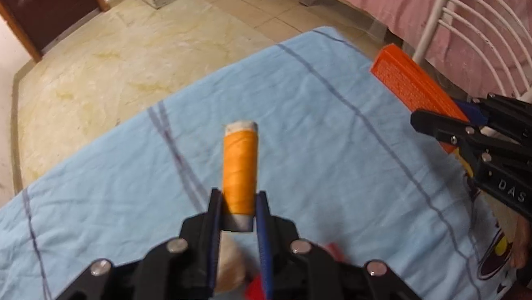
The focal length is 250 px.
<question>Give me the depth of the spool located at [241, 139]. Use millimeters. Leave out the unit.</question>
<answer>125</answer>
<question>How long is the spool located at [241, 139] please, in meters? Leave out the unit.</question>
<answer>0.055</answer>
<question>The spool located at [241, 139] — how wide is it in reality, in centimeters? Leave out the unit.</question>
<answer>1.6</answer>
